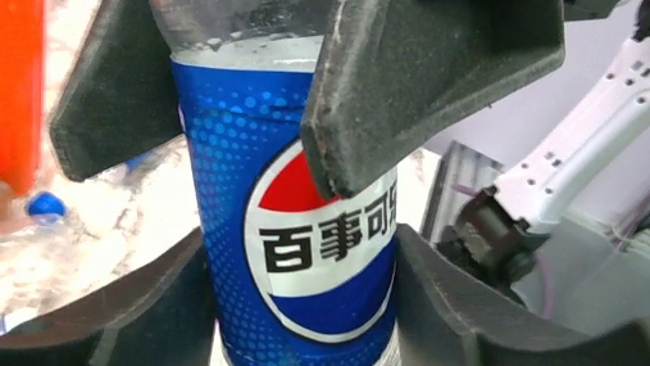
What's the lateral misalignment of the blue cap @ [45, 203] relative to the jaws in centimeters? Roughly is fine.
25 cm left
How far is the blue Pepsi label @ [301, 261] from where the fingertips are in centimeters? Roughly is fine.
4 cm
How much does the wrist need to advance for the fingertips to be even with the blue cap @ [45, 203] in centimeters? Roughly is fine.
19 cm
